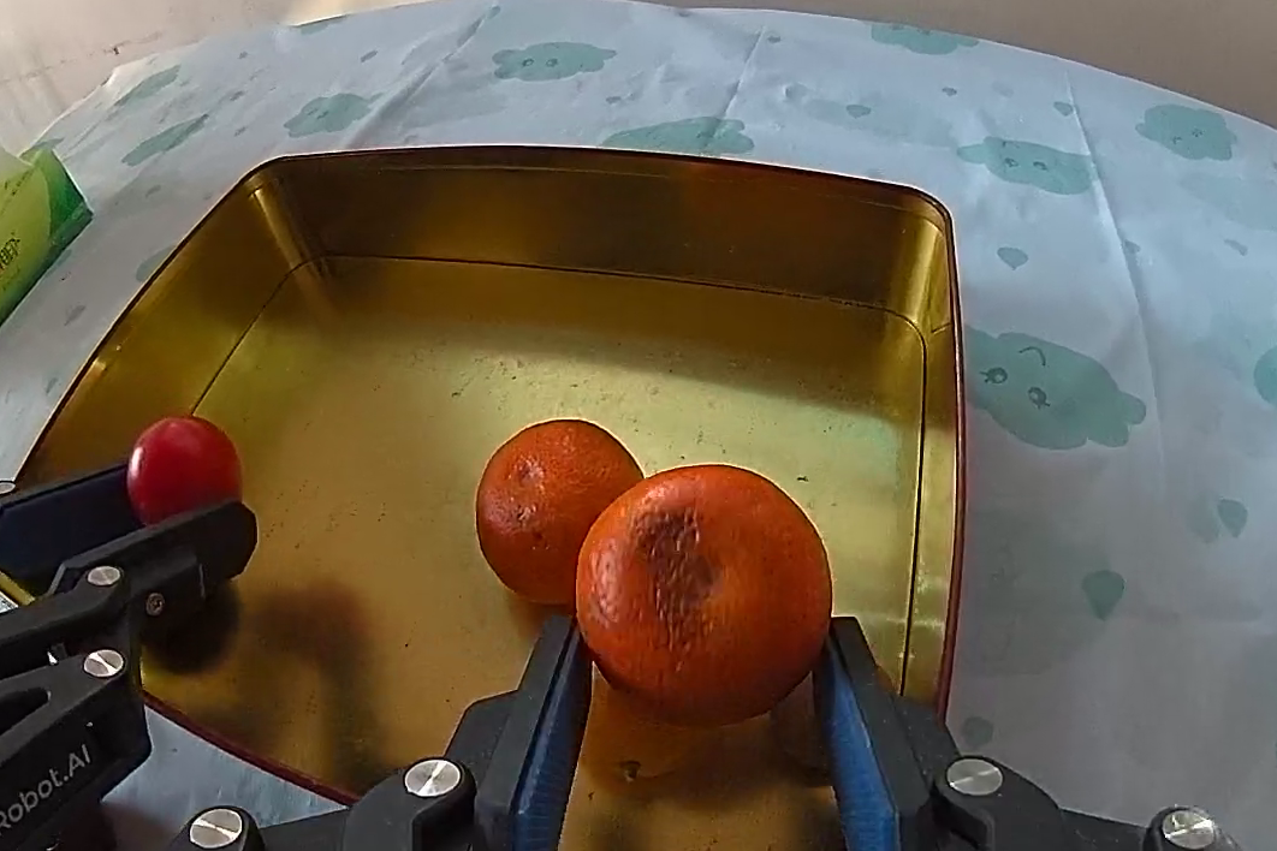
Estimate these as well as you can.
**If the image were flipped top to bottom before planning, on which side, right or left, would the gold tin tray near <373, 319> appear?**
left

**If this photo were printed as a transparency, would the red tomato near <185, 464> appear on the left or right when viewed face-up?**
left

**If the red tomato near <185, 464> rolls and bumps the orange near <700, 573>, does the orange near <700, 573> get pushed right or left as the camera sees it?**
right

